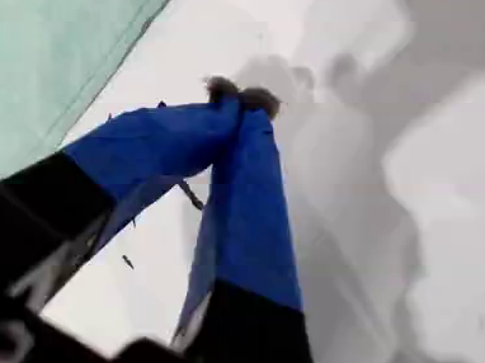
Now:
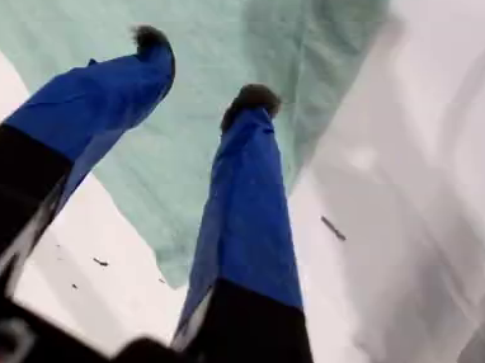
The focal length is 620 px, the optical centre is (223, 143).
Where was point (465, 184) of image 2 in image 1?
[308, 126]
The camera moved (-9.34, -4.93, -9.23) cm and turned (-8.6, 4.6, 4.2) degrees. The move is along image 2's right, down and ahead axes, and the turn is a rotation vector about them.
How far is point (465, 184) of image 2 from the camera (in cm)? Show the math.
Match in image 1: (308, 126)
Lens distortion: small
With the camera's turn undone = (308, 126) rotated by (8.6, -4.6, -4.2) degrees = (254, 28)
Disparity in x = 254 - 465 = -211 px
Pixels from centre = 254 - 223 = 31 px
Depth = (focal length * move right - pixels from centre * move ahead) / disparity = (620 * (-9.34) - 31 * (-9.23)) / (-211) = (-5790.8 - (-286.13)) / (-211) = -5504.67 / (-211) = 26.1 cm
